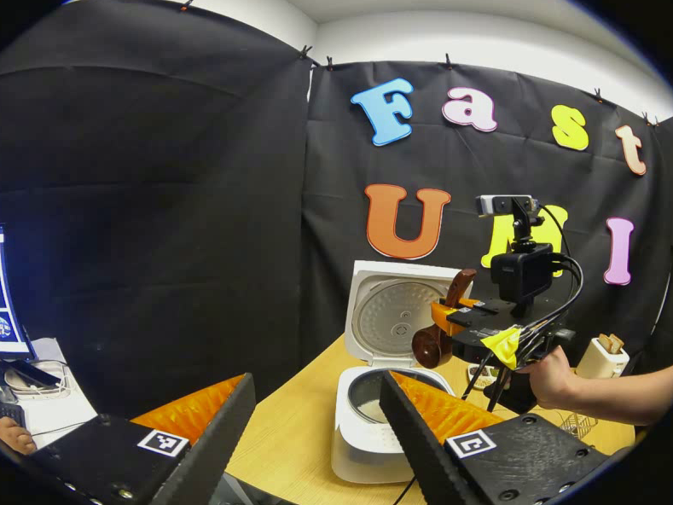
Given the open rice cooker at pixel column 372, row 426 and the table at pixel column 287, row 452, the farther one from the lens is the table.
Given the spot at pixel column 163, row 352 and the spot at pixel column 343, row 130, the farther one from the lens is the spot at pixel column 343, row 130.
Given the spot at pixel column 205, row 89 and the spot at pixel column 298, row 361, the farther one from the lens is the spot at pixel column 298, row 361.
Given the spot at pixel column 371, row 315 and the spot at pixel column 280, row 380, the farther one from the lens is the spot at pixel column 280, row 380.
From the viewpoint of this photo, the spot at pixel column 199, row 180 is 0.689 metres away.
